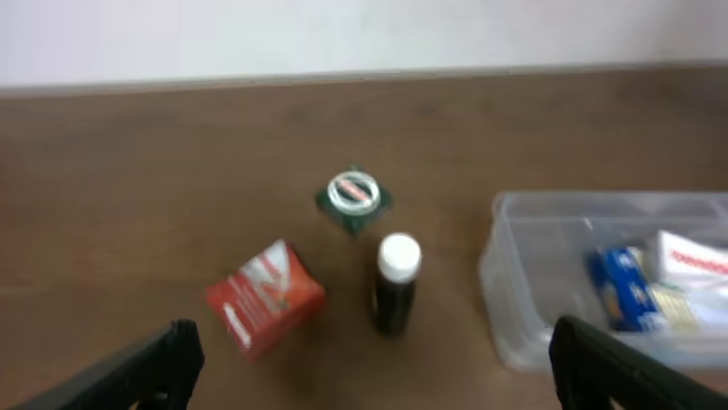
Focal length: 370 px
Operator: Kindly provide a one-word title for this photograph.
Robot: Tabletop
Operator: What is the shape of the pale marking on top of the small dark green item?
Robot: The pale marking is ring-shaped.
Operator: Is it the case that the surface at (38, 97) is closer to the camera than the red box at (264, 298)?
Robot: nope
Operator: what is distance of the pale wall at (364, 33) to the camera
Use cm. Round it. Tell me briefly.
Robot: I'd estimate 56 cm.
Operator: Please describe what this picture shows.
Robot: A slightly blurred view from a gripper shows a brown wooden surface holding a red box, a dark bottle, a small dark green item with a pale ring, and a clear plastic container with several packages inside.
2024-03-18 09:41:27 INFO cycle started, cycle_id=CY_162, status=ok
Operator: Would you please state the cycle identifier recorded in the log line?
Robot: The recorded cycle identifier is CY_162.
